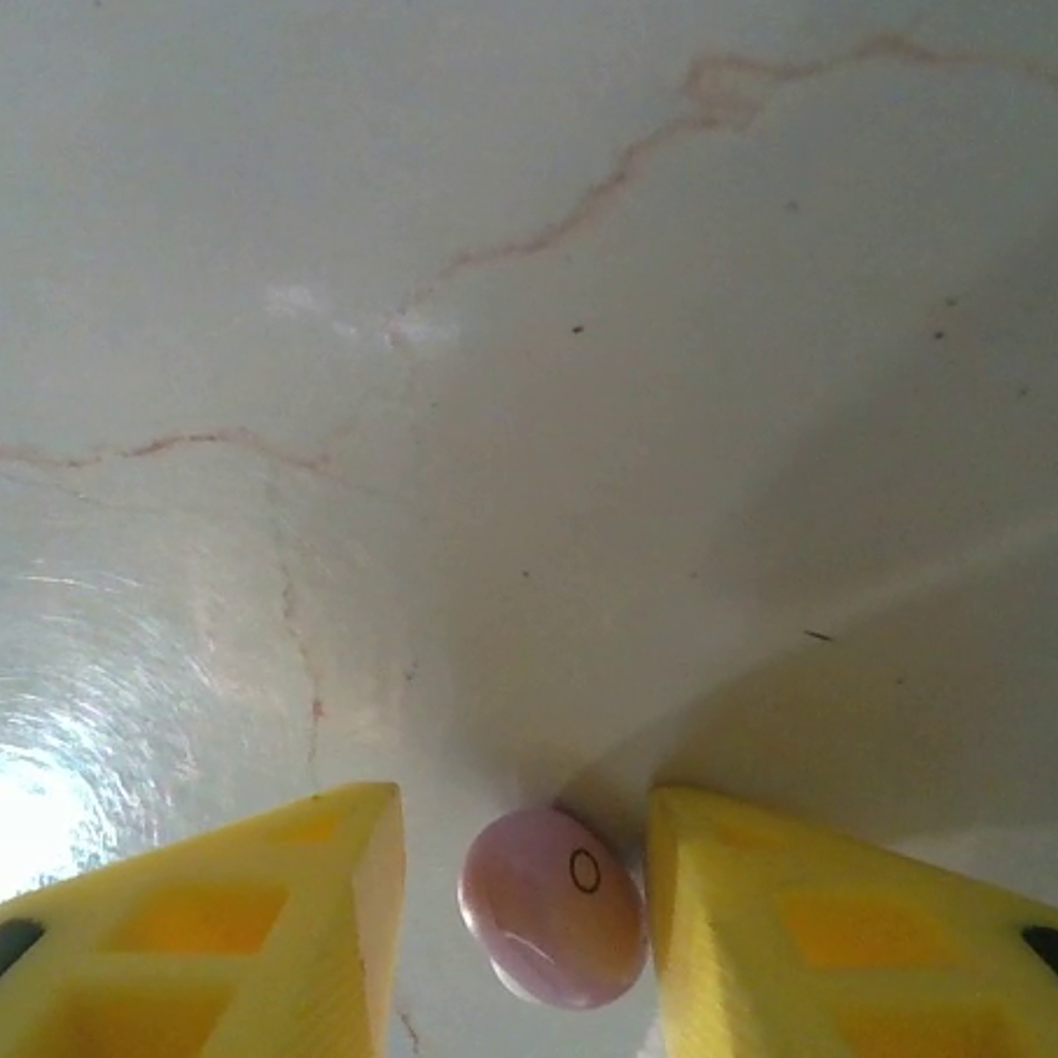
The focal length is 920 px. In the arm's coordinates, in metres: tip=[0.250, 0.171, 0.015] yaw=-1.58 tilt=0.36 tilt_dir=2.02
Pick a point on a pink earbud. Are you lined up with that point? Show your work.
Pink earbud: pixel (554, 907)
Where the gripper would land: (527, 825)
Offset right in the picture ≈ 0.005 m
Offset up in the picture ≈ -0.001 m
Picture right, in the arm's axes = (cos(yaw), sin(yaw)) = (cos(-1.58), sin(-1.58)) = (-0.009, -1.000)
Picture up, in the arm's axes = (-sin(yaw), cos(yaw)) = (1.000, -0.009)
Move = offset right × picture right + offset up × picture up = 0.005 × (-0.009, -1.000) + (-0.001) × (1.000, -0.009) = (-0.001, -0.005) m
New position = tip + move = (0.250, 0.171) + (-0.001, -0.005) = (0.249, 0.166) m
Distance to move = √((-0.001)² + (-0.005)²) = 0.005 m
Lined up (within 0.02 m)? 0.005 < 0.02, so yes
